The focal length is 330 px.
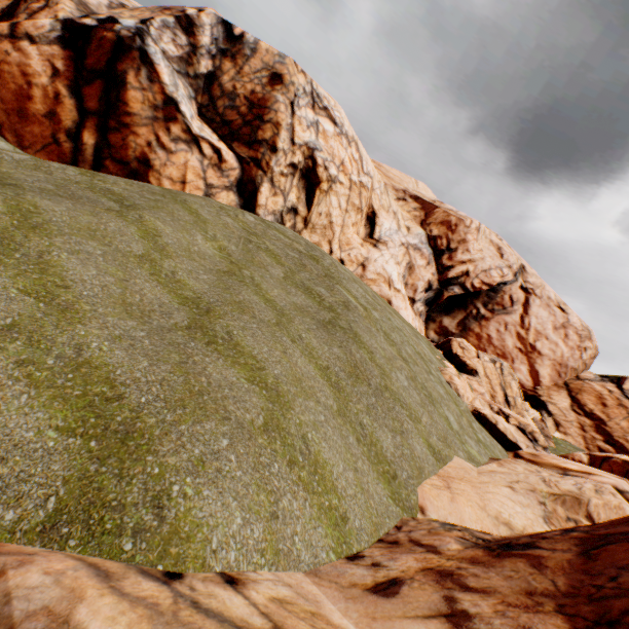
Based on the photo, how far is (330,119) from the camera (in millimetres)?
23778

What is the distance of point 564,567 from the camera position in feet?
13.3

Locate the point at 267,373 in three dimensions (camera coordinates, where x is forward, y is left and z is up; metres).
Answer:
(7.42, 1.05, -1.32)

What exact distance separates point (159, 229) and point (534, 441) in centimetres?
2150

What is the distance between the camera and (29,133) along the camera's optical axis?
1815 cm

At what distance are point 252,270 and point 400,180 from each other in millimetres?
37659

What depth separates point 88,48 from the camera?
59.2ft

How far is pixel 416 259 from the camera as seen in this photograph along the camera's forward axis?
1379 inches

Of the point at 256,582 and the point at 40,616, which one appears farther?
the point at 256,582

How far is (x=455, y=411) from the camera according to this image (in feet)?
49.0

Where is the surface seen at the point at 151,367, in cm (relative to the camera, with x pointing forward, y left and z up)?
(580, 285, -92)

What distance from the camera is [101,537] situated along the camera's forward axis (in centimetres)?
336

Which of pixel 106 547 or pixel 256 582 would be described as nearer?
pixel 106 547

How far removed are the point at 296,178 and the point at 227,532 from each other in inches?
870

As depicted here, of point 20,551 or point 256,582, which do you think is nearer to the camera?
point 20,551

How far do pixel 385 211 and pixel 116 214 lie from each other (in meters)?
26.7

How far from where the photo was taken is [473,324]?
38010mm

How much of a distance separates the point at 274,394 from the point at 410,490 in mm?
4536

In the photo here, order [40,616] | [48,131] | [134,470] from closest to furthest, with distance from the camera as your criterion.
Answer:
[40,616], [134,470], [48,131]

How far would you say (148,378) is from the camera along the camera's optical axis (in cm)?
551

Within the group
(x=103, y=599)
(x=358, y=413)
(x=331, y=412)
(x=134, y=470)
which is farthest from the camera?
(x=358, y=413)

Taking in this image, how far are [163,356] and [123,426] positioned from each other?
6.11 ft

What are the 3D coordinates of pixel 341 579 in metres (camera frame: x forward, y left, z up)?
(4.28, -0.36, -3.42)
